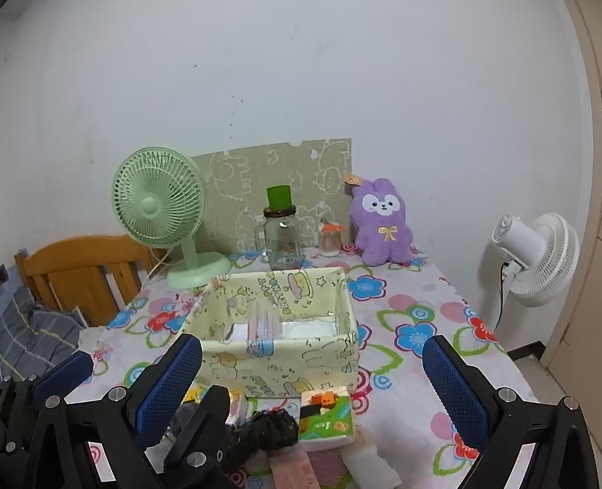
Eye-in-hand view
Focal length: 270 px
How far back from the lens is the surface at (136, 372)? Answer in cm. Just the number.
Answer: 32.0
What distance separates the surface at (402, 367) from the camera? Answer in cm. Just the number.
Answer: 29.9
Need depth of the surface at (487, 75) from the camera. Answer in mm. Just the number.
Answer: 523
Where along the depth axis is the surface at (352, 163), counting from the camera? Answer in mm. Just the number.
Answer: 649
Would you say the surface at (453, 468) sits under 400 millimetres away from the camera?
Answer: Yes
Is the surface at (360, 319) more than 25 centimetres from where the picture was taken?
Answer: Yes
